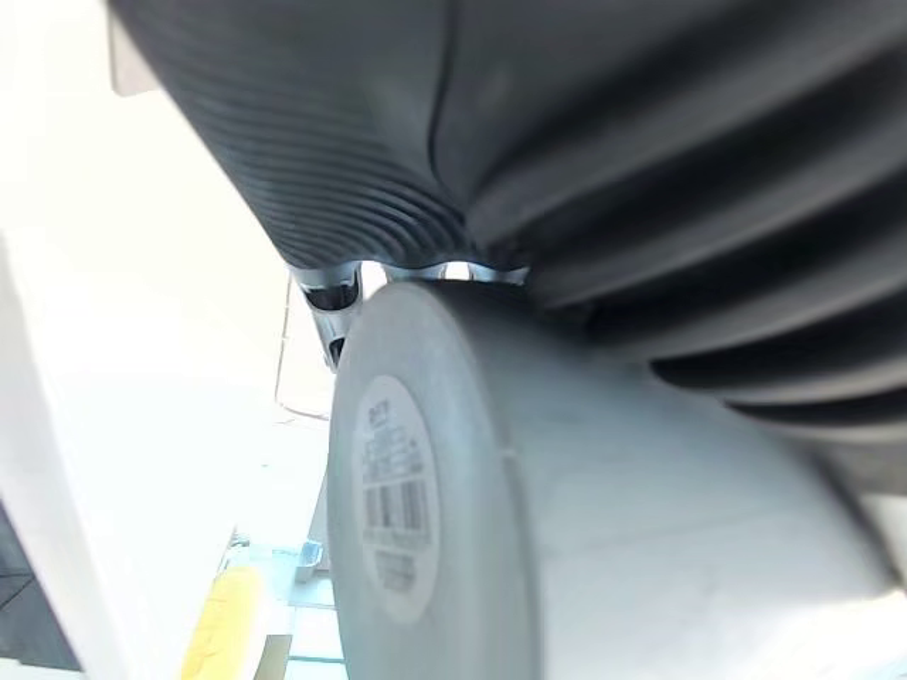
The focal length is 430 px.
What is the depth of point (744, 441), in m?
0.063
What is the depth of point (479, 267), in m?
0.085
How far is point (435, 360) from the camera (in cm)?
6.8
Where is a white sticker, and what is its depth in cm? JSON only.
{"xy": [394, 480], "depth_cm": 8.1}
